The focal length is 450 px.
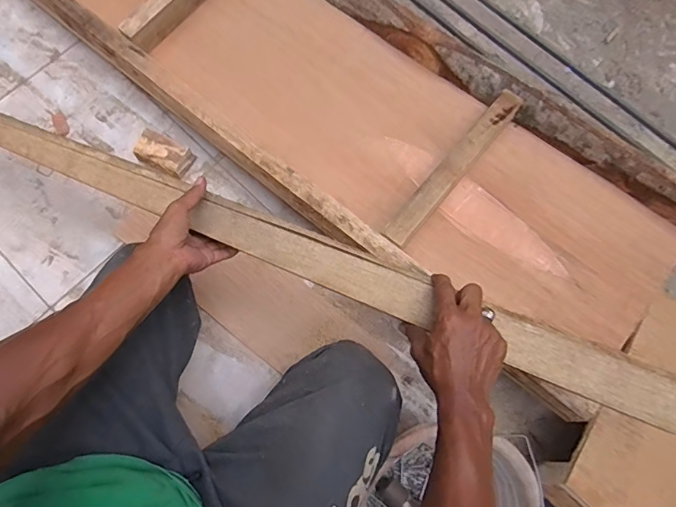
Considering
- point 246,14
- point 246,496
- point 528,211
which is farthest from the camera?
point 246,14

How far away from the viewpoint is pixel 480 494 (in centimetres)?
38.9

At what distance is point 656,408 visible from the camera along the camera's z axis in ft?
1.66

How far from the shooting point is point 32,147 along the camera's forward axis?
0.62 metres

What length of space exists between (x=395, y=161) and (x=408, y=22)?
0.838ft

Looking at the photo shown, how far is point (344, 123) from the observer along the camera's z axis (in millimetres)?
846

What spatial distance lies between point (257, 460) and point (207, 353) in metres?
0.32

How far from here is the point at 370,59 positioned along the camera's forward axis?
904 millimetres

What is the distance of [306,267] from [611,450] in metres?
0.50

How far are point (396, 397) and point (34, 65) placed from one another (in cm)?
95.1

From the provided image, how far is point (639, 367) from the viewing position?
51.0 centimetres

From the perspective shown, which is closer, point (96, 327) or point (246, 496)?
point (96, 327)

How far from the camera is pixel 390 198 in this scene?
77.6 centimetres

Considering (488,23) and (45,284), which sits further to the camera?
(488,23)

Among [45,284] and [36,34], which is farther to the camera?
[36,34]

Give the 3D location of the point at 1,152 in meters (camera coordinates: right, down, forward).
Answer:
(-0.646, -0.194, 0.815)

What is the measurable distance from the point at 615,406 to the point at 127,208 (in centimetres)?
79.1

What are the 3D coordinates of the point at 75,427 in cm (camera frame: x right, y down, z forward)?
(-29.0, 19.1, 47.1)

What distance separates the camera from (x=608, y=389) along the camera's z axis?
512 mm

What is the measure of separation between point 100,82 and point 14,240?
1.167 feet

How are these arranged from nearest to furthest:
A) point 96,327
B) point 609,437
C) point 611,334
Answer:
point 96,327
point 609,437
point 611,334

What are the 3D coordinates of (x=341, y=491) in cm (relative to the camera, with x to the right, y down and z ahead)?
(0.2, 24.9, 47.2)

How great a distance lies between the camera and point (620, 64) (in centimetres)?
105.3
